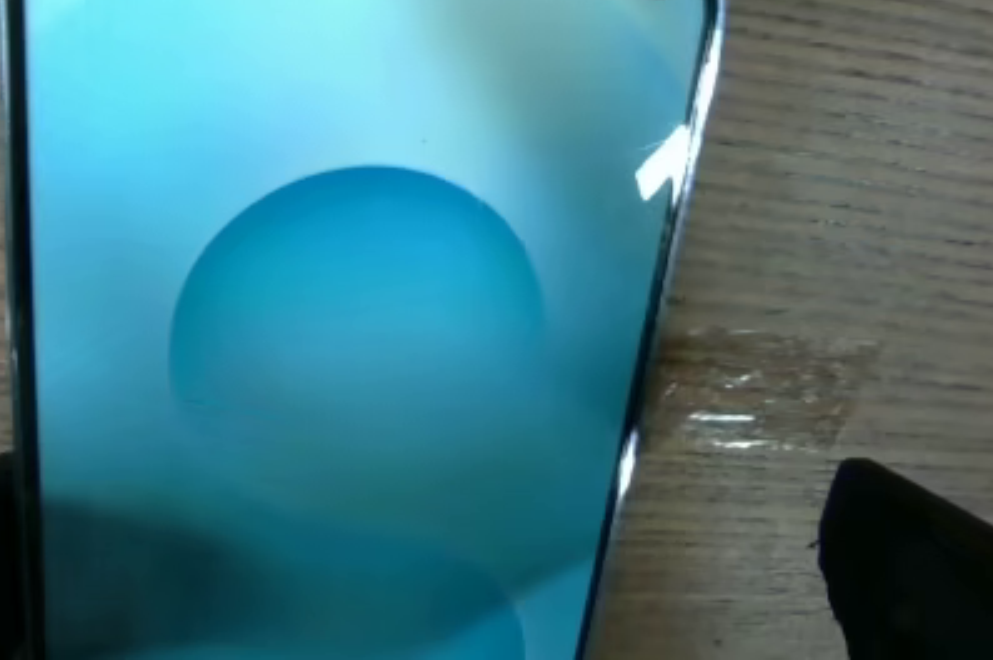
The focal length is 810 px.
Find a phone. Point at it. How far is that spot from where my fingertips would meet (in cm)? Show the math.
Where the fingertips would meet: at (438, 499), depth ≈ 9.5 cm
Phone: at (358, 86), depth ≈ 7.6 cm
Ahead = object depth - fingertip depth = 7.6 - 9.5 = -1.9 cm
Right of the fingertips ≈ -0.7 cm
Down from the fingertips ≈ -4.6 cm
Total distance = sqrt(ahead^2 + right^2 + down^2) = sqrt((-1.9)^2 + (-0.7)^2 + (-4.6)^2) = 5.0 cm
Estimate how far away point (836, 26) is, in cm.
9.9
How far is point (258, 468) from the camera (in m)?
0.086
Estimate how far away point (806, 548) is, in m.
0.122
